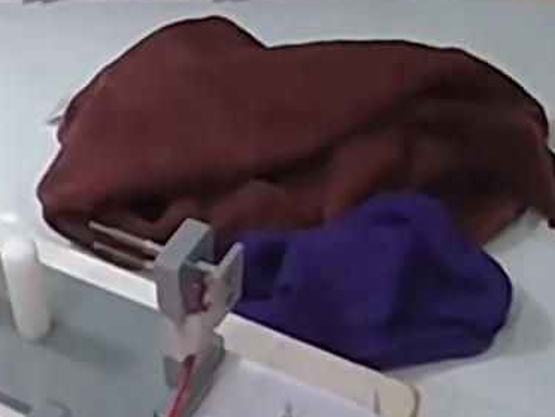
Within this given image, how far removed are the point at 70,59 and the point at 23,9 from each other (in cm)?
9.4

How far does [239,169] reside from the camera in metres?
0.564

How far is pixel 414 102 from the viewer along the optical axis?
598mm

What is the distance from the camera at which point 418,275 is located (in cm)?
51.5

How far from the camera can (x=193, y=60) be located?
0.608m

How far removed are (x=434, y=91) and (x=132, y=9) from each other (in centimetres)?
28.0

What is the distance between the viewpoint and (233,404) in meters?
0.409

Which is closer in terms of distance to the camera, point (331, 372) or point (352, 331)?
point (331, 372)

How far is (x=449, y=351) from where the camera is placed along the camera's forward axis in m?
0.515

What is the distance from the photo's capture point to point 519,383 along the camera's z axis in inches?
20.23

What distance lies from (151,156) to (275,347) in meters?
0.164

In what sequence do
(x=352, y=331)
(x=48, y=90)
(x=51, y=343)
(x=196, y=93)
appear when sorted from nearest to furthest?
(x=51, y=343), (x=352, y=331), (x=196, y=93), (x=48, y=90)

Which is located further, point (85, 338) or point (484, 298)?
point (484, 298)

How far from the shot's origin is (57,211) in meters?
0.534

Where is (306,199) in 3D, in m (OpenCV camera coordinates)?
(0.017, -0.005, 0.563)

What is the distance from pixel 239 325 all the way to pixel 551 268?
22.5 cm

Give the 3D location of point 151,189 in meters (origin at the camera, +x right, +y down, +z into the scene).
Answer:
(-0.071, -0.011, 0.542)

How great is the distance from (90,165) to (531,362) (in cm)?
26.2

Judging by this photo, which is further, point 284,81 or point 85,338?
point 284,81

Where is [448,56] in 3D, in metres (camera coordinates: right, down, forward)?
(0.106, -0.095, 0.621)

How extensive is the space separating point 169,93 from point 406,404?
257mm

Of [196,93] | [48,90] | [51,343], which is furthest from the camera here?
[48,90]

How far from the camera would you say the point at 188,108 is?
1.890ft
